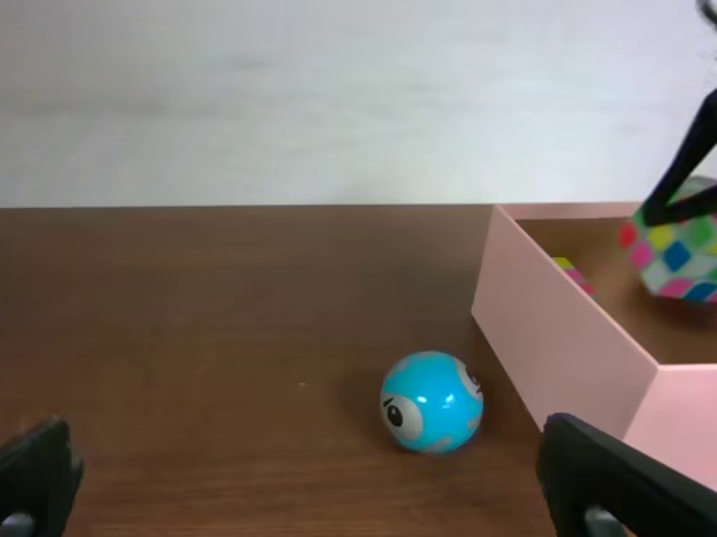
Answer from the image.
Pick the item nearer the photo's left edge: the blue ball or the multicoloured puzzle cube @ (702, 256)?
the blue ball
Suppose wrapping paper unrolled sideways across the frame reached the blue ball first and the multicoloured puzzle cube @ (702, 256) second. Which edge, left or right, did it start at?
left
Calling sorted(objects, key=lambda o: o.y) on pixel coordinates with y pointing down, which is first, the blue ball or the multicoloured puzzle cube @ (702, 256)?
the multicoloured puzzle cube
